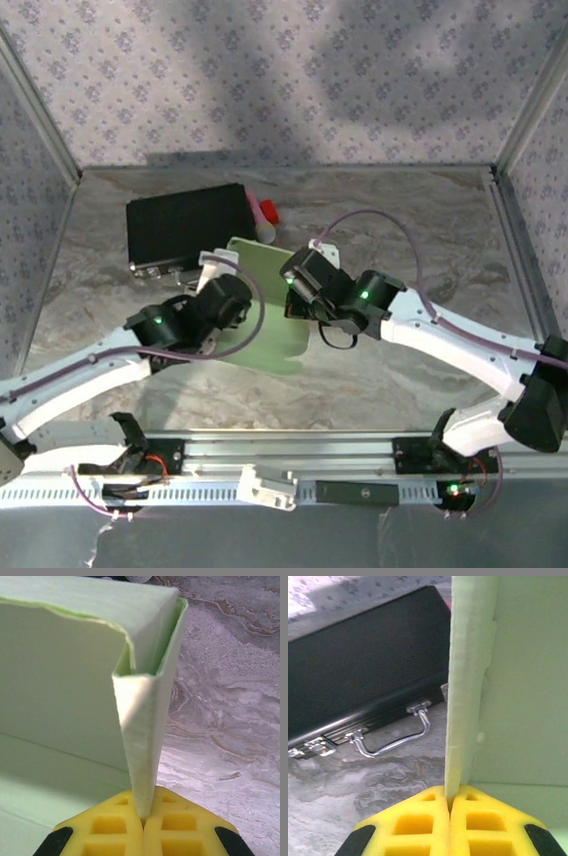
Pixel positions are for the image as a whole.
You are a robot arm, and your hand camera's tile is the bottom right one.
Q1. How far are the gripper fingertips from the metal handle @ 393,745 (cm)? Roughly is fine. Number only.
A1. 25

